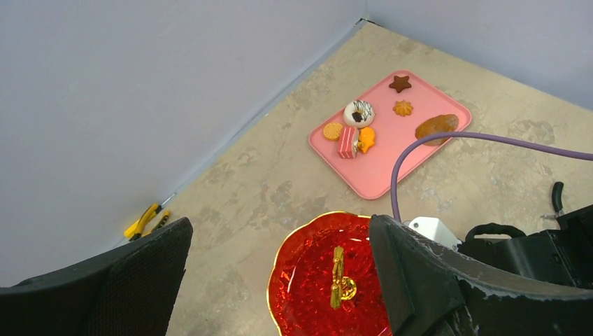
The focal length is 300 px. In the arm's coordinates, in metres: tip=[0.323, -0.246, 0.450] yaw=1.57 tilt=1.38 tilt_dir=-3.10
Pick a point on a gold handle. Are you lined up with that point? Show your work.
Gold handle: at (339, 276)
Spot straight below the gripper: (331, 290)
Error right in the picture ≈ 0.010 m
Error up in the picture ≈ 0.014 m
Picture right, in the arm's axes = (cos(yaw), sin(yaw)) = (cos(1.57), sin(1.57)) = (0.001, 1.000)
Picture up, in the arm's axes = (-sin(yaw), cos(yaw)) = (-1.000, 0.001)
Move = error right × picture right + error up × picture up = 0.010 × (0.001, 1.000) + 0.014 × (-1.000, 0.001) = (-0.014, 0.010) m
Goal = tip + move = (0.323, -0.246) + (-0.014, 0.010) = (0.309, -0.236) m
Distance to move = √((-0.014)² + 0.010²) = 0.017 m
Lined up (within 0.02 m)? 0.017 < 0.02, so yes
